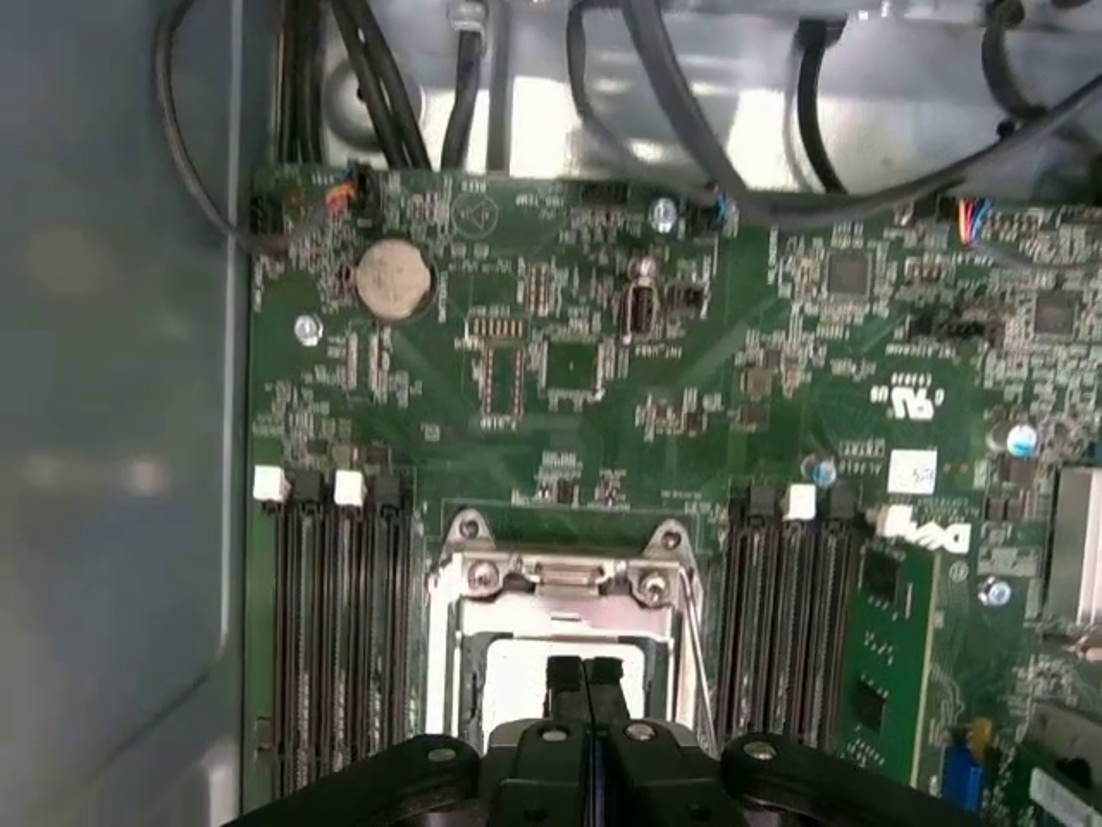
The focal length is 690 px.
The chip at (848, 267) — how wide is it in reality? No need to be exact. Tell me briefly.
roughly 12 millimetres
I want to know how far the chip at (848, 267) is from the silver cpu cover at (510, 607). No need to be exact. Tell me briefly.
About 130 millimetres.
